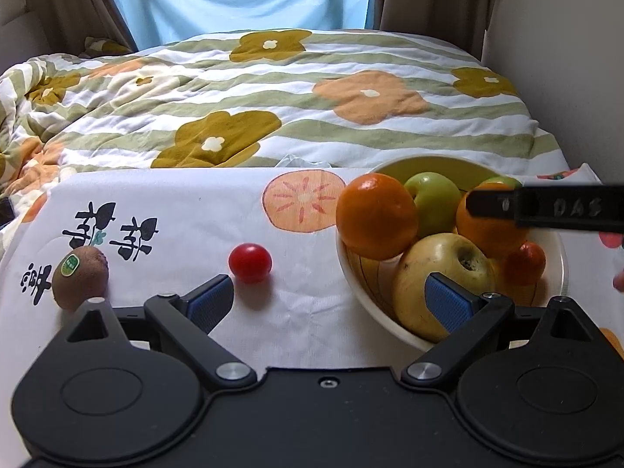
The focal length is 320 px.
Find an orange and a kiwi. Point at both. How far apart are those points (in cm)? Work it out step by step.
Orange: at (376, 211), depth ≈ 21.1 cm
Kiwi: at (79, 278), depth ≈ 20.4 cm
Gap in the image plane ≈ 24.4 cm
Depth gap = 21.1 − 20.4 = 0.7 cm
Distance = √(gap in the image plane² + depth gap²) = √(24.4² + 0.7²) = 24.4 cm
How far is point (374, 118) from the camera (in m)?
0.738
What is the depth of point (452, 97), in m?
0.826
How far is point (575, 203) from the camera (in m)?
0.111
